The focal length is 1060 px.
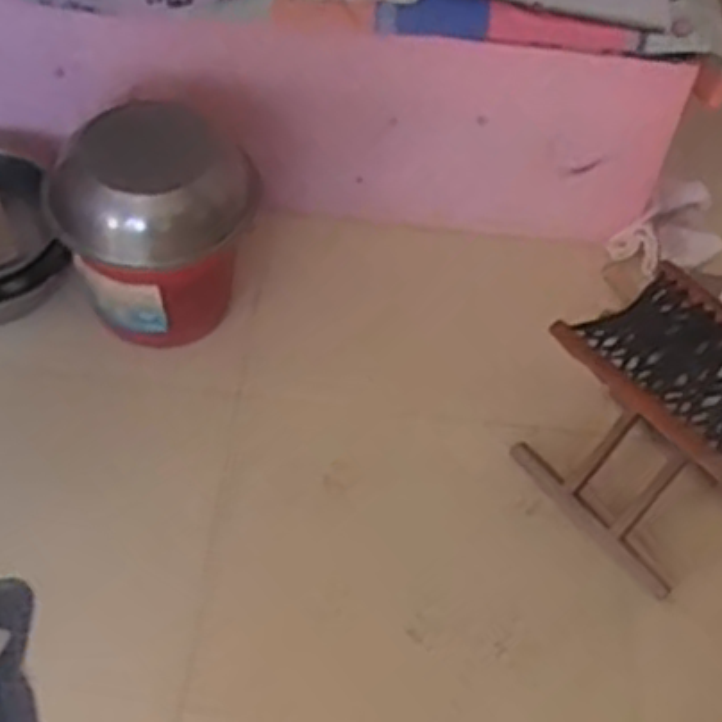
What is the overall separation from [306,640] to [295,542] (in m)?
0.15

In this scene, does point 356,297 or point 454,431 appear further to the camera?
point 356,297

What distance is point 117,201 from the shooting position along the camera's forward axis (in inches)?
59.82

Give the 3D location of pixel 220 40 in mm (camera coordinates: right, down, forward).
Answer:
(-217, -493, 1657)

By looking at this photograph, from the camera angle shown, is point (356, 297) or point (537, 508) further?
point (356, 297)

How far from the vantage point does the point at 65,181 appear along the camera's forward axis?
5.109 ft

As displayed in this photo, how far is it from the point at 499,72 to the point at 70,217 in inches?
27.46

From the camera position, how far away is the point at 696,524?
1589 millimetres

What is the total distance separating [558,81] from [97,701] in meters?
1.14

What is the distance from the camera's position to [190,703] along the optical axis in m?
1.38

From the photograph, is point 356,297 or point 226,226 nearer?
point 226,226

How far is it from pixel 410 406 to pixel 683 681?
23.15 inches

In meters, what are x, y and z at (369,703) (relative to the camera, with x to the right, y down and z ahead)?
(0.010, 0.447, 1.374)

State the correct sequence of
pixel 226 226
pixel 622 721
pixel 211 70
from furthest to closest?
pixel 211 70 → pixel 226 226 → pixel 622 721

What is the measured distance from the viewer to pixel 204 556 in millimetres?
1525

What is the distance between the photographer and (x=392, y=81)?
169.8 cm

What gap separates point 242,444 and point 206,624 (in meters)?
0.29

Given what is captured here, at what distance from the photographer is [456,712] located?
4.447ft

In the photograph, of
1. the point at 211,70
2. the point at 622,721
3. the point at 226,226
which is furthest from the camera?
the point at 211,70

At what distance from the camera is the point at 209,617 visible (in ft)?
4.82

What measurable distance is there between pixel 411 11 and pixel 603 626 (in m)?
0.92

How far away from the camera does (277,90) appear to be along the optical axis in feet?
5.63

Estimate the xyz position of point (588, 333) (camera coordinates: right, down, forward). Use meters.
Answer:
(0.303, -0.036, 1.421)
